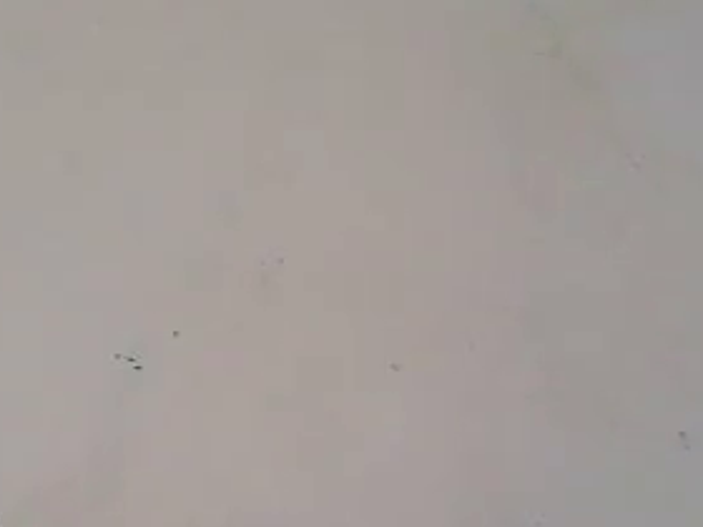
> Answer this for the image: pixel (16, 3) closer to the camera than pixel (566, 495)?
Nope
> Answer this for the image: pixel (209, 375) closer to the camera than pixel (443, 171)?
Yep
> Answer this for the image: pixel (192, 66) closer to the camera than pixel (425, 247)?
Nope
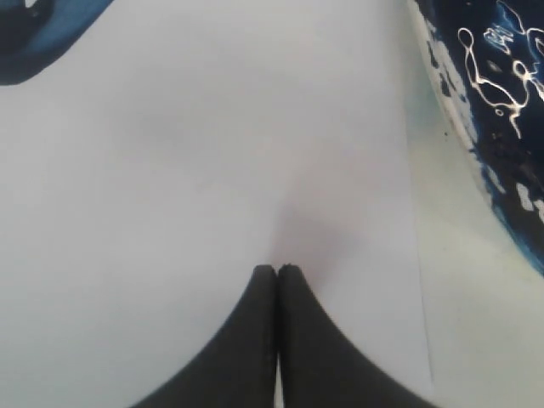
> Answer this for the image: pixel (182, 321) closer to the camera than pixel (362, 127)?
Yep
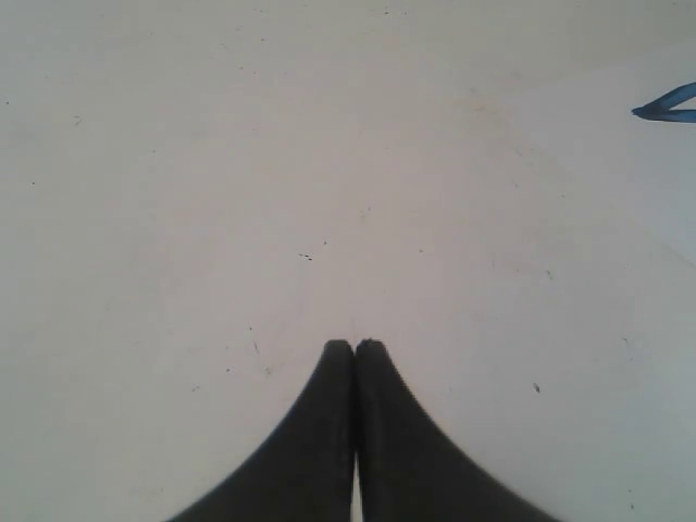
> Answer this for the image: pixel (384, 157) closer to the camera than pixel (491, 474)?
Nope
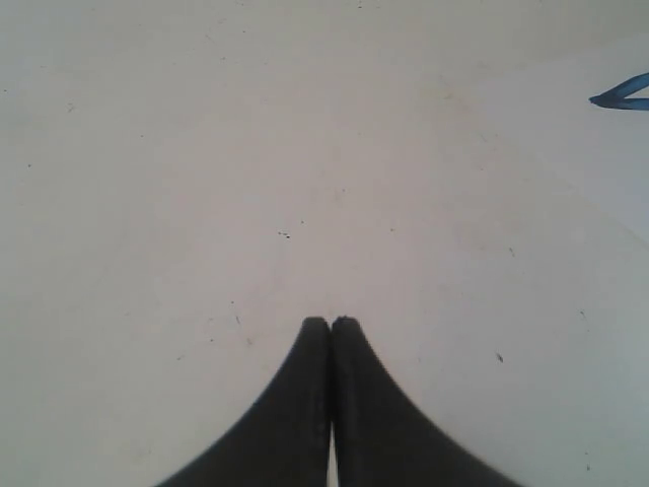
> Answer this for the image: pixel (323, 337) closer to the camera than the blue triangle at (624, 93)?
Yep
